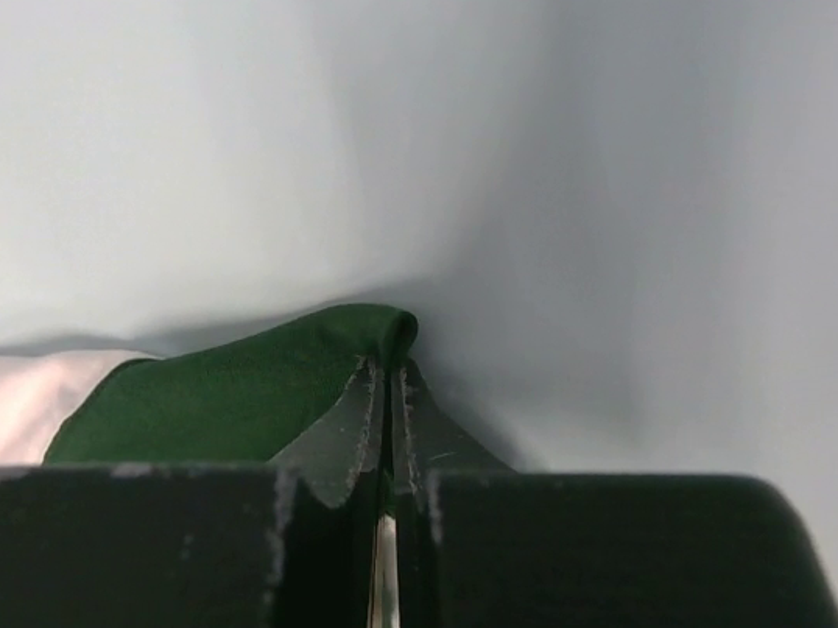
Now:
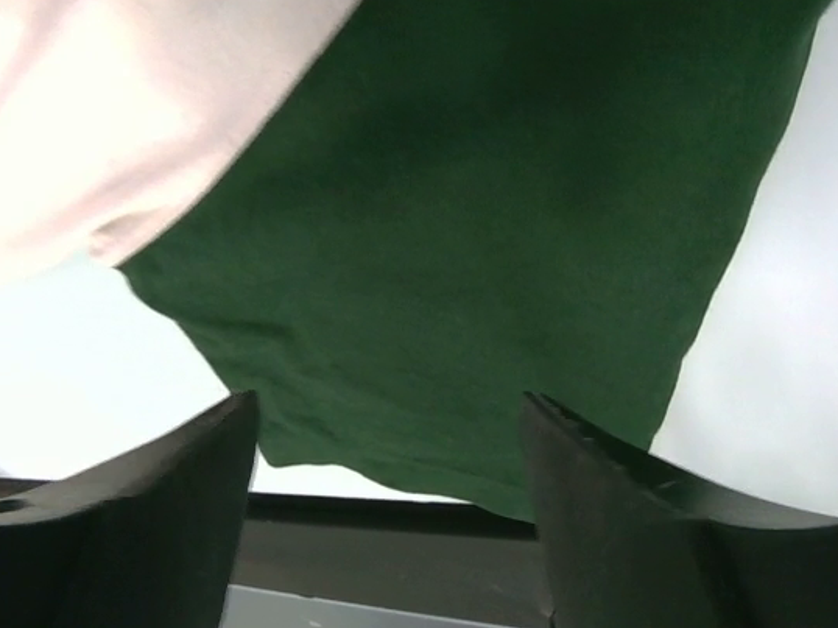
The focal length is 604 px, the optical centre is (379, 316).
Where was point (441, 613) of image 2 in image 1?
out of view
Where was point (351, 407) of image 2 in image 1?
out of view
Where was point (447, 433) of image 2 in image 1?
out of view
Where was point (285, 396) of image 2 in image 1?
out of view
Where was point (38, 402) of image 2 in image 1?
out of view
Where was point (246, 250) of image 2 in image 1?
out of view
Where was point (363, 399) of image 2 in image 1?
out of view
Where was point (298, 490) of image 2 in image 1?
out of view
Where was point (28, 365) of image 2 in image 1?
out of view
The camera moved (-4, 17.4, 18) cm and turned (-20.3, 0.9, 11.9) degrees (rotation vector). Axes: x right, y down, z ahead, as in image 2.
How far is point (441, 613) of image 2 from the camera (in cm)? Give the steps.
Match in image 1: out of view, so can't triangulate
Depth by eye ≈ 43.5 cm
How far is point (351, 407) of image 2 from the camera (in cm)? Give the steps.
Match in image 1: out of view, so can't triangulate
Depth by eye ≈ 27.9 cm
